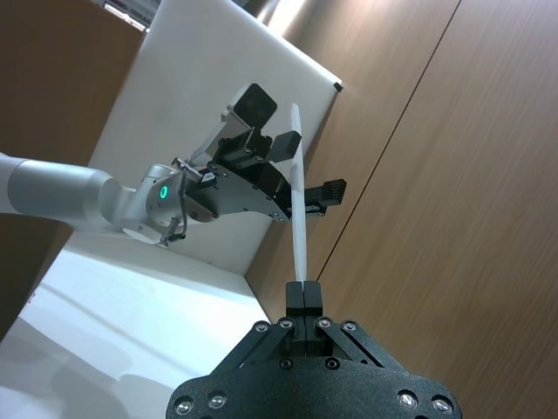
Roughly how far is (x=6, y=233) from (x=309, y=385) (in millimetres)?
998

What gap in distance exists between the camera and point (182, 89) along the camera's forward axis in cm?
89.3

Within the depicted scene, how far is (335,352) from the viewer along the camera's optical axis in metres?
0.139

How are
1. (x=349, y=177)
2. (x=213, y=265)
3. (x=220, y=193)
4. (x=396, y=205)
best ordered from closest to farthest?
(x=220, y=193) → (x=396, y=205) → (x=349, y=177) → (x=213, y=265)

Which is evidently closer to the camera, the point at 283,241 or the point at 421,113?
the point at 421,113

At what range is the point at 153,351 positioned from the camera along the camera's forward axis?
0.554m

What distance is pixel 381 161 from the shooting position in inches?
28.90

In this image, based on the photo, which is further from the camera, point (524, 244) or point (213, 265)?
point (213, 265)

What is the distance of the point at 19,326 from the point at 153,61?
0.654 metres

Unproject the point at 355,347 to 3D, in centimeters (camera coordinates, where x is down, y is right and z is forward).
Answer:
(5.5, 3.0, 13.6)

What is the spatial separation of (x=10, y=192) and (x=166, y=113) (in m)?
0.545

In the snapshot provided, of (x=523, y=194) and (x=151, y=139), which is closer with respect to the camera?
(x=523, y=194)

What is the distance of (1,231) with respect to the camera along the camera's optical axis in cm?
82.8

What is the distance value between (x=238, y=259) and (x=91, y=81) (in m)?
0.625

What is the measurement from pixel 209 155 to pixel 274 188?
0.135 metres

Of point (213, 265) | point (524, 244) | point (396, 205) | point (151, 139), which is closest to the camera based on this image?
point (524, 244)

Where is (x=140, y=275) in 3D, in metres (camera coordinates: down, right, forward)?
(0.150, -0.320, 0.782)

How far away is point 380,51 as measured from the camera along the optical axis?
35.47 inches

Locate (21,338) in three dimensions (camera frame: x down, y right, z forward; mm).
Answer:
(176, -355, 465)

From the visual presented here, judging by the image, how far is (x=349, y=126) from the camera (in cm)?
90.4

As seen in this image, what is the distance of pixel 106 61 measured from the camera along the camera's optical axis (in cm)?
80.4

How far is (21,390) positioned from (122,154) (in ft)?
2.034

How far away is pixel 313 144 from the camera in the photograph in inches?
41.00
